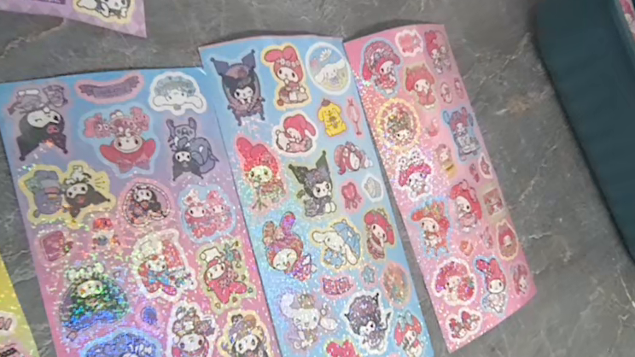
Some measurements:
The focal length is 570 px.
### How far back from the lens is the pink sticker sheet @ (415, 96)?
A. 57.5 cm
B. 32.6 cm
B

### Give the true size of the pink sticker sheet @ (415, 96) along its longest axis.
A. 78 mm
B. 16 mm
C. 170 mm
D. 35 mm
C

